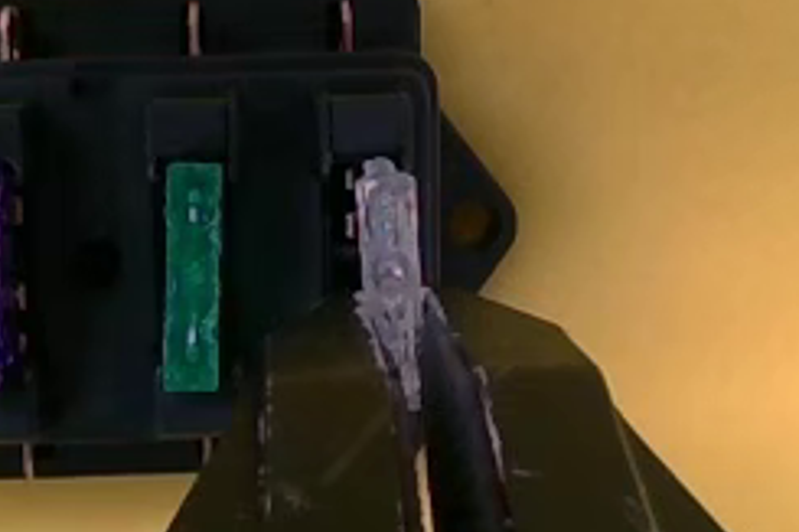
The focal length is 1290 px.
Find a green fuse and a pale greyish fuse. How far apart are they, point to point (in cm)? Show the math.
Green fuse: at (194, 184), depth ≈ 11.2 cm
Pale greyish fuse: at (389, 203), depth ≈ 10.8 cm
Difference across the image ≈ 1.7 cm
Depth difference = 11.2 − 10.8 = 0.4 cm
Distance = √(difference across the image² + depth difference²) = √(1.7² + 0.4²) = 1.7 cm
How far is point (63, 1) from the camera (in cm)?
12.7
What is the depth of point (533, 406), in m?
0.075
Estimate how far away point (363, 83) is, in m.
0.116
